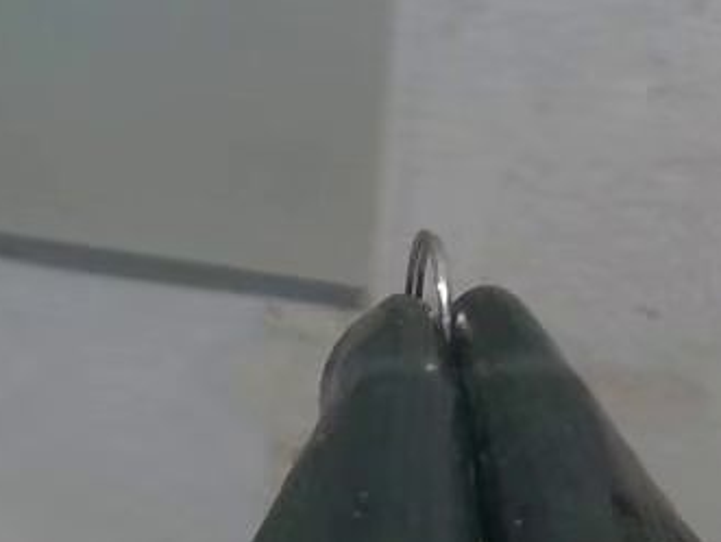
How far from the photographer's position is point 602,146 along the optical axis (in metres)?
0.28

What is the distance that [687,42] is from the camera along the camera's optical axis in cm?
27.0

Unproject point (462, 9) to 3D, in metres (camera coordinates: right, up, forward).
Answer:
(0.033, 0.084, 0.285)

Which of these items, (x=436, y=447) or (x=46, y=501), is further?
(x=46, y=501)

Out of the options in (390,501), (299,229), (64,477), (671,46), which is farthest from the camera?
(64,477)

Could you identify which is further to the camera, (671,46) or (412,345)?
(671,46)

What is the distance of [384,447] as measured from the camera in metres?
0.07

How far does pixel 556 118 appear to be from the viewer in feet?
0.94

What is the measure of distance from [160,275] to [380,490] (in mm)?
287

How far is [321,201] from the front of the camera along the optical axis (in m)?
0.31

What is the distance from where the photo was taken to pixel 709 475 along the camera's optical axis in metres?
0.30

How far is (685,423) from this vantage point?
0.971 ft

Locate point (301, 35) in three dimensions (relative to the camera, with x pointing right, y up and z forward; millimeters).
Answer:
(-20, 80, 301)

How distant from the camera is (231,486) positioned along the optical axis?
352mm

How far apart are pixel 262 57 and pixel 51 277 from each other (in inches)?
4.95

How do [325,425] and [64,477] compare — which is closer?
[325,425]

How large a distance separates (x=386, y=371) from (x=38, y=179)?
29.8cm

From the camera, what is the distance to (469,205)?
300mm

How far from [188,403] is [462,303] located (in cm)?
27.2

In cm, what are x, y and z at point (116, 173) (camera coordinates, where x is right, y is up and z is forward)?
(-9.1, 3.7, 33.0)

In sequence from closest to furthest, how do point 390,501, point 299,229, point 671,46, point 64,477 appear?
point 390,501
point 671,46
point 299,229
point 64,477

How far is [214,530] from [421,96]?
19.4 cm

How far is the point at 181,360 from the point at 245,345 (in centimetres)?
2.8
